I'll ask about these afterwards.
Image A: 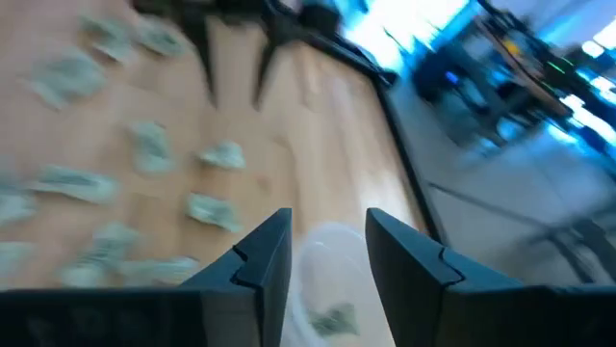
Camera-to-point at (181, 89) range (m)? About 0.366 metres from the camera.
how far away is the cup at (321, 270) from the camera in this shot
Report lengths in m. I'd estimate 0.270 metres.
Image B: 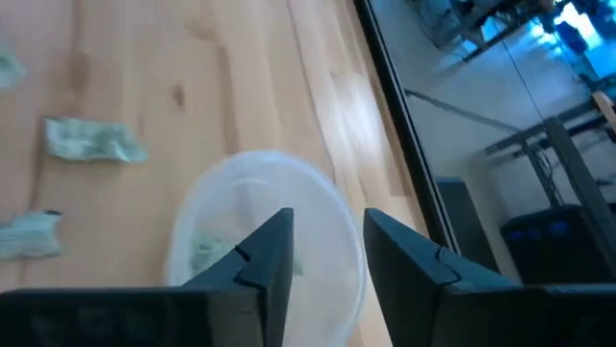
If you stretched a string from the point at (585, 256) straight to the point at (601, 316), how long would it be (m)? About 2.644 metres apart.
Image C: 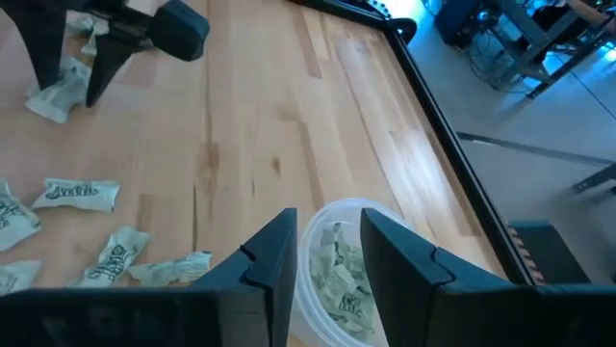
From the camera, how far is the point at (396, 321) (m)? Depth: 0.078 metres.
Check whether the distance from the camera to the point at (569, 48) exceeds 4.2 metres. no
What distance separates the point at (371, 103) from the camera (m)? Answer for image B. Around 0.407 metres.
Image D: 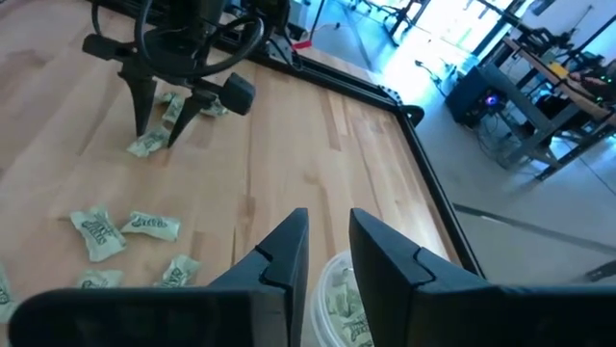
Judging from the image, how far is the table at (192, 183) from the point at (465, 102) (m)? Somewhere around 3.671 metres.
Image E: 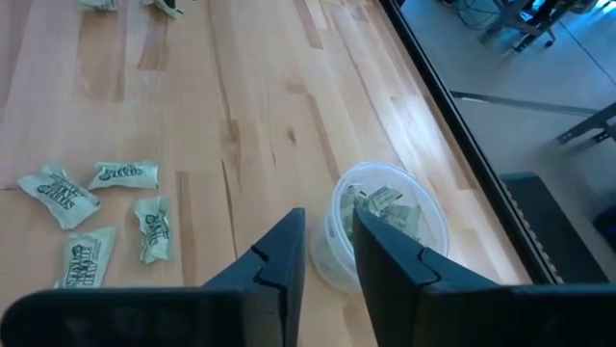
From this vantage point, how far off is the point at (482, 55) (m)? 2.878 metres, roughly.
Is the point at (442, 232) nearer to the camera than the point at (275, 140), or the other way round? Closer: the point at (442, 232)
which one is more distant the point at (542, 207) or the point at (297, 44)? The point at (542, 207) lies farther out.
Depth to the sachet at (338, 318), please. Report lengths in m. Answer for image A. Approximately 0.267 metres.
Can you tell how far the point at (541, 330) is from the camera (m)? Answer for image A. About 0.038 metres from the camera.
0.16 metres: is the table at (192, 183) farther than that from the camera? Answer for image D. yes
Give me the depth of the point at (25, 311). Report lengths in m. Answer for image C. 0.036 metres from the camera.
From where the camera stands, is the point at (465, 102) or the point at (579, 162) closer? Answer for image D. It looks like the point at (465, 102) is nearer.
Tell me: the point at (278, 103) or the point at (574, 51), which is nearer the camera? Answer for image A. That would be the point at (278, 103).
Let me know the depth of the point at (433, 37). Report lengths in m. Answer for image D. It's about 4.576 metres away.
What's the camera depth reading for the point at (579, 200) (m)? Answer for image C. Depth: 2.388 metres.
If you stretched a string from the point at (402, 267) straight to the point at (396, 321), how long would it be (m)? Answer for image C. About 0.016 metres.
